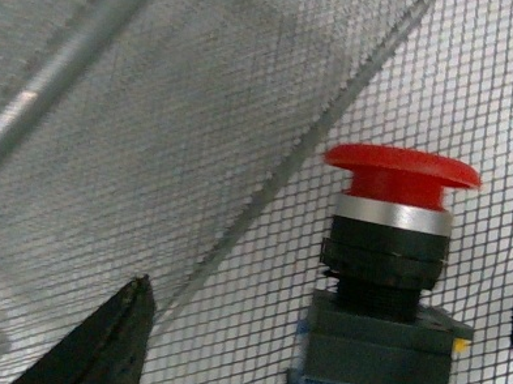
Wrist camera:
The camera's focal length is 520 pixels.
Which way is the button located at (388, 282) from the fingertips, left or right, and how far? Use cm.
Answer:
right by 1.6 cm
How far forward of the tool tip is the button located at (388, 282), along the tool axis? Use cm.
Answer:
approximately 1.0 cm
